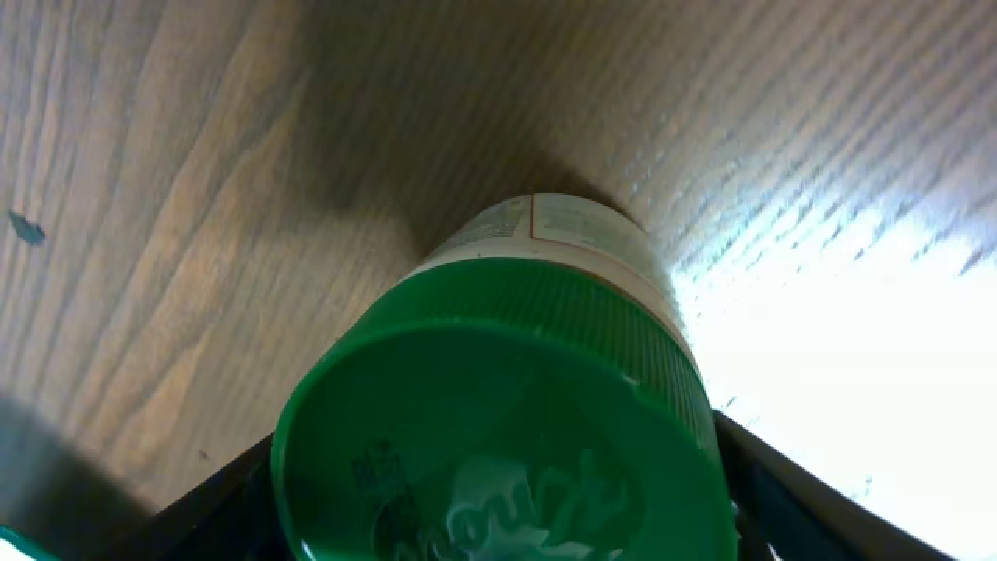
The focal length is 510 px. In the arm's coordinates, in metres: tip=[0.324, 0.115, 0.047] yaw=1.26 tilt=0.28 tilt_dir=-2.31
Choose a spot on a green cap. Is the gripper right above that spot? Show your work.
Green cap: pixel (493, 435)
Going straight down, the gripper lands at: (546, 335)
Error right in the picture ≈ 0.006 m (measured parallel to the ground, though from here the point appears left of the landing spot)
Error up in the picture ≈ 0.023 m (measured parallel to the ground, though from here the point appears below the landing spot)
Picture right, in the arm's axes = (cos(yaw), sin(yaw)) = (cos(1.26), sin(1.26)) = (0.306, 0.952)
Picture up, in the arm's axes = (-sin(yaw), cos(yaw)) = (-0.952, 0.306)
Move = error right × picture right + error up × picture up = 0.006 × (0.306, 0.952) + 0.023 × (-0.952, 0.306) = (-0.020, 0.013) m
Target = tip + move = (0.324, 0.115) + (-0.020, 0.013) = (0.304, 0.128) m
Distance to move = √((-0.020)² + 0.013²) = 0.024 m
Lined up (within 0.02 m)? 0.024 ≥ 0.02, so no
